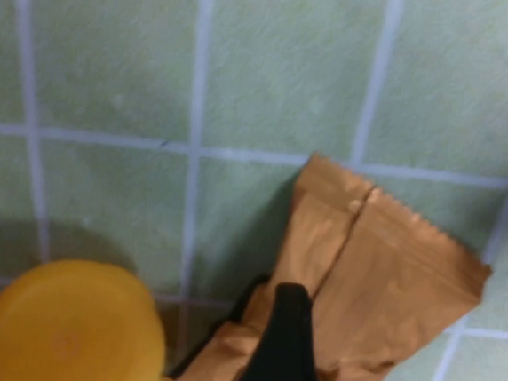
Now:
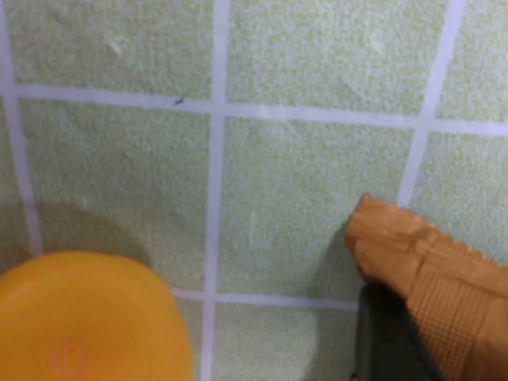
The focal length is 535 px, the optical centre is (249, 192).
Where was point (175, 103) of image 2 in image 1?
[160, 145]
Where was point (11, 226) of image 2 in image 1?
[25, 237]
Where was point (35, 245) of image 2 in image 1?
[43, 254]
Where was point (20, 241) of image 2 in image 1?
[33, 250]
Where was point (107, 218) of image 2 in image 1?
[103, 234]
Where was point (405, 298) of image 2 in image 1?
moved
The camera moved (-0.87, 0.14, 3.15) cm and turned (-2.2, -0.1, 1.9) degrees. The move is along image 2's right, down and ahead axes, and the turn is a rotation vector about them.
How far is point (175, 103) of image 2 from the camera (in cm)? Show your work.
Match in image 1: (160, 145)
Lens distortion: small
Corrected for the turn = (160, 145) rotated by (2.2, 0.1, -1.9) degrees = (159, 127)
Parallax in y = 127 - 103 = 24 px
Pixels from centre = 127 - 192 = -65 px
Depth = (focal length * move down - pixels from centre * move ahead) / parallax = (535 * 0.14 - (-65) * 3.15) / 24 = (74.9 - (-204.75)) / 24 = 279.65 / 24 = 11.7 cm
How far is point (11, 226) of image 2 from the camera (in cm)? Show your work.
Match in image 1: (25, 237)
Lens distortion: small
Corrected for the turn = (25, 237) rotated by (2.2, 0.1, -1.9) degrees = (28, 224)
Parallax in x = 28 - 11 = 17 px
Pixels from centre = 28 - 249 = -221 px
Depth = (focal length * move right - pixels from centre * move ahead) / parallax = (535 * (-0.87) - (-221) * 3.15) / 17 = (-465.45 - (-696.15)) / 17 = 230.7 / 17 = 13.6 cm
